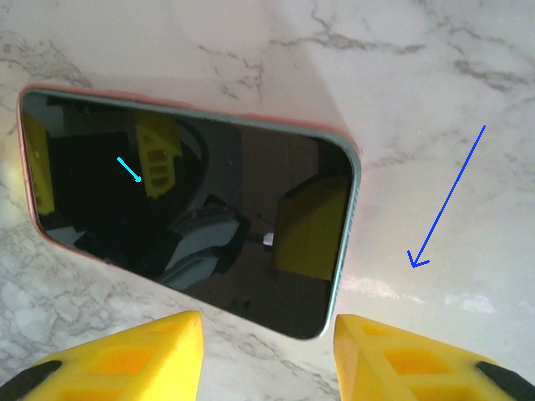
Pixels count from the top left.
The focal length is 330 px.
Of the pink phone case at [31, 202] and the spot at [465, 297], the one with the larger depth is the pink phone case at [31, 202].
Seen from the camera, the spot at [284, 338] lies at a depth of thirteen centimetres.
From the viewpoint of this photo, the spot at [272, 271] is eleven centimetres away.
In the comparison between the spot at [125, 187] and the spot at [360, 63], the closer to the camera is the spot at [360, 63].
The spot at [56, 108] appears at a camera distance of thirteen centimetres.
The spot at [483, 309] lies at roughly eleven centimetres from the camera.
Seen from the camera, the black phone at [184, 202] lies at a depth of twelve centimetres.
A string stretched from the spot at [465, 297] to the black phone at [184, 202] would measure ten centimetres.
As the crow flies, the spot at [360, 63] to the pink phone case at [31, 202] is sixteen centimetres.
